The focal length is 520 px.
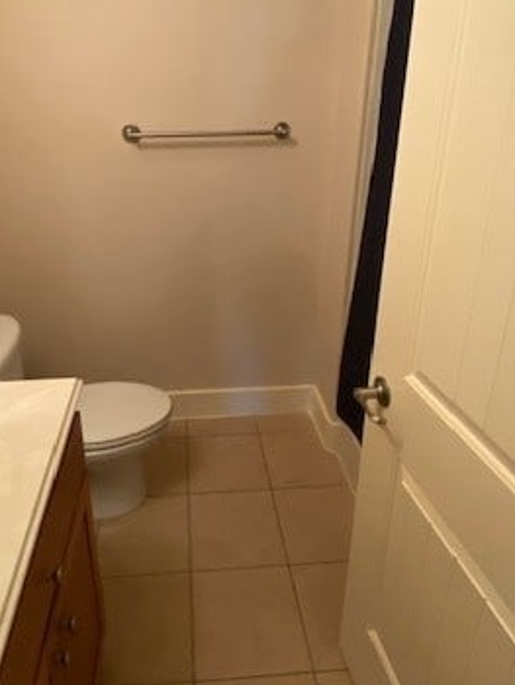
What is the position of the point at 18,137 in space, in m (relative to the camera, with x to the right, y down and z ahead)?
(-0.84, -0.72, 1.68)

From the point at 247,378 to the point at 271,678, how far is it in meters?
1.10

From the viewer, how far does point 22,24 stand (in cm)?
152

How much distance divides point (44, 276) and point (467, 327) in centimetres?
161

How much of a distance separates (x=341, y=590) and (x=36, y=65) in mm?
1923

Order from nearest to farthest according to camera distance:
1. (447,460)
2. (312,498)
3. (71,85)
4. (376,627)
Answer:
(447,460), (376,627), (71,85), (312,498)

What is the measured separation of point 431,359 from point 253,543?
1135 mm

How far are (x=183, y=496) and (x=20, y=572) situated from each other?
127 cm

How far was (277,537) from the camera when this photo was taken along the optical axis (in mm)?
1846

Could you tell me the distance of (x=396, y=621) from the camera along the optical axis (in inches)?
46.2

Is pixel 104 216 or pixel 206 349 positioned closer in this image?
pixel 104 216

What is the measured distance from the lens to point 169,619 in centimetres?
158

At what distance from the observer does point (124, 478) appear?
6.07 feet

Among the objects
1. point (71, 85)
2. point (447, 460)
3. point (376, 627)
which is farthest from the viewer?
point (71, 85)

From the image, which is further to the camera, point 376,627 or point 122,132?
point 122,132

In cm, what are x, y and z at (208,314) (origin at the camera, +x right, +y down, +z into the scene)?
(-21, -13, 213)

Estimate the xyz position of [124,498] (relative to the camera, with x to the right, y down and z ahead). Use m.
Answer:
(-0.47, 0.52, 1.87)

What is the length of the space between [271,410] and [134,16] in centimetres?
166

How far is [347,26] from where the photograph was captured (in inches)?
64.9

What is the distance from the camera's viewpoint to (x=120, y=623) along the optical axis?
5.14ft

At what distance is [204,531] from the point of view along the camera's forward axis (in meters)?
1.85

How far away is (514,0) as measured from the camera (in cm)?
64

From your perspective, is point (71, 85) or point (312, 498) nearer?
point (71, 85)
